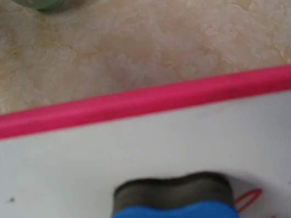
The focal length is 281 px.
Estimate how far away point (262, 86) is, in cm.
6.9
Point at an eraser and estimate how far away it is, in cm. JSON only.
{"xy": [175, 207], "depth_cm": 7.2}
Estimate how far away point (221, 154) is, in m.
0.081
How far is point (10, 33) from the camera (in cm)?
40.8
